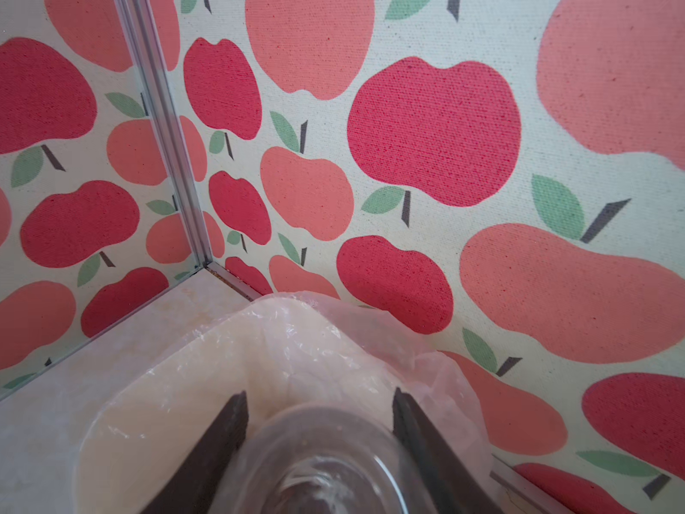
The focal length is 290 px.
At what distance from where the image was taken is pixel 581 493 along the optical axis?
424mm

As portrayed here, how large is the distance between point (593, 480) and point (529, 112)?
1.441 ft

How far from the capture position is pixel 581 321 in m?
0.333

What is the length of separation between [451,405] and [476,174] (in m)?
0.215

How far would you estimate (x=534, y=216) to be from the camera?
1.012 feet

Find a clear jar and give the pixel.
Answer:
(323, 462)

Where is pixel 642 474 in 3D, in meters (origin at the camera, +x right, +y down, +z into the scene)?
(0.343, 0.234, 0.372)

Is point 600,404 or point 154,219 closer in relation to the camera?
point 600,404

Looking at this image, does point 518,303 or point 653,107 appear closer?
point 653,107

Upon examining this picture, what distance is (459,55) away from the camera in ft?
0.911

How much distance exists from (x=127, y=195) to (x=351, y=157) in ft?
1.564

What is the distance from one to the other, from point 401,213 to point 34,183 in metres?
0.578

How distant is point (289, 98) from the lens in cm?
39.4

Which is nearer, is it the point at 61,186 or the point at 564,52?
the point at 564,52

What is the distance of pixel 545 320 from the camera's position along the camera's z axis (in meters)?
0.351

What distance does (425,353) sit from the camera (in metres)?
0.260

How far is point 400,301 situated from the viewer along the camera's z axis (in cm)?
45.3

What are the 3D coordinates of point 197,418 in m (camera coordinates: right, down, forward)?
(-0.126, 0.130, 0.242)
